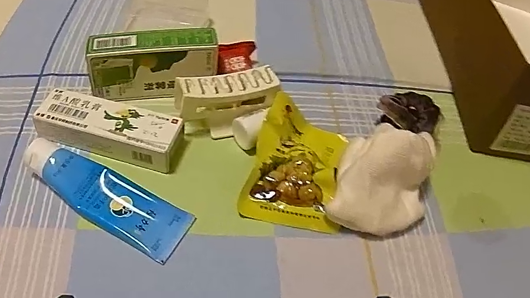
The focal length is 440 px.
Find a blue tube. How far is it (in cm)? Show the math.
Location: (110, 200)
Edge pixels: (90, 220), (117, 172)
Apparent size = √((117 - 90)² + (220 - 172)²) = 55 px
Physical size ≈ 4.2 cm
Distance from the camera = focal length × physical size / apparent size = 440 × 4.2 / 55 = 33.6 cm
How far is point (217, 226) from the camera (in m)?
0.327
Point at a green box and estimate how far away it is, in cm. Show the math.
Location: (129, 64)
Edge pixels: (88, 68), (216, 59)
Apparent size = √((216 - 88)² + (68 - 59)²) = 128 px
Physical size ≈ 11.3 cm
Distance from the camera = focal length × physical size / apparent size = 440 × 11.3 / 128 = 38.8 cm
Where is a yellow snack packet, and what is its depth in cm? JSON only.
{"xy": [290, 184], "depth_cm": 33.2}
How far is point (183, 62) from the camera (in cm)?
37.4
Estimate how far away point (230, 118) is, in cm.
36.8
